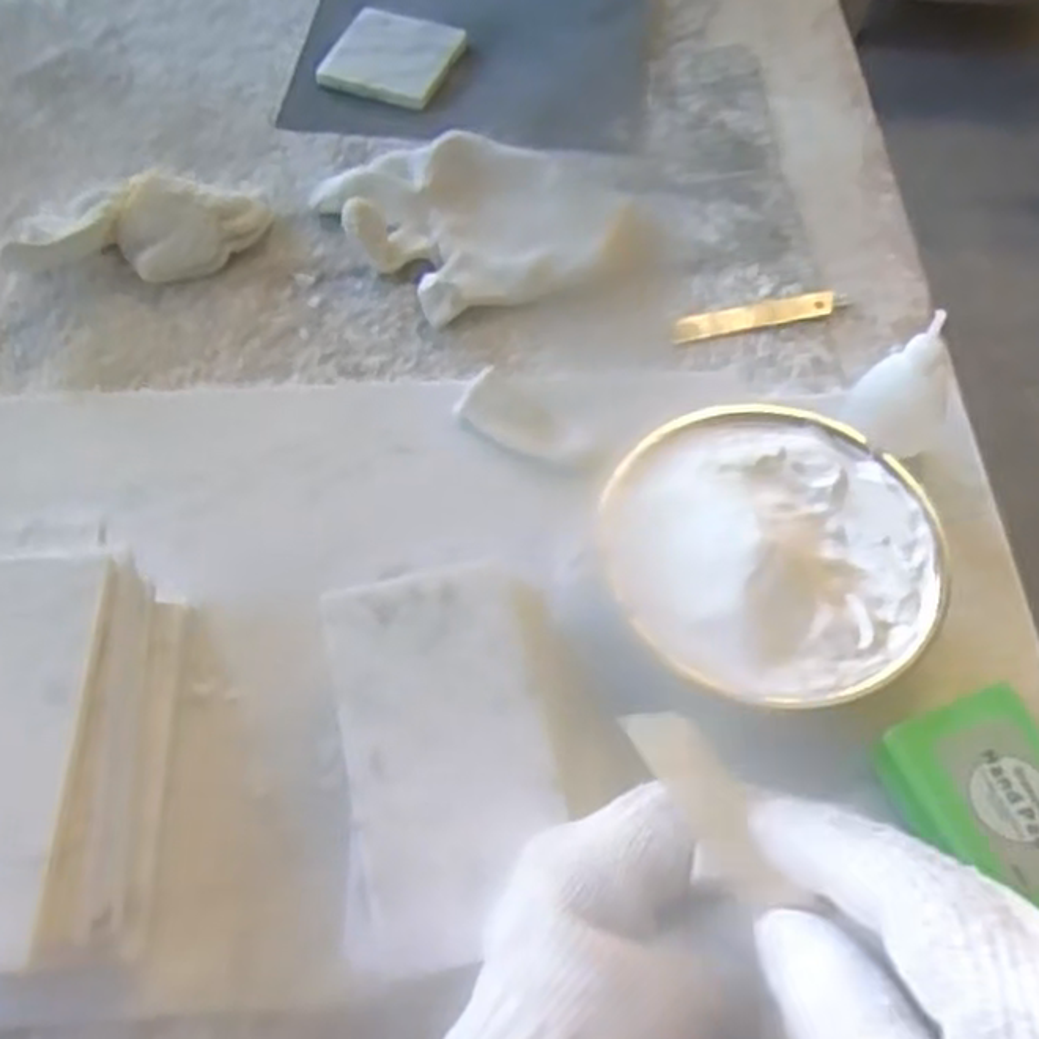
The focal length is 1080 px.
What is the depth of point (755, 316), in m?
0.596
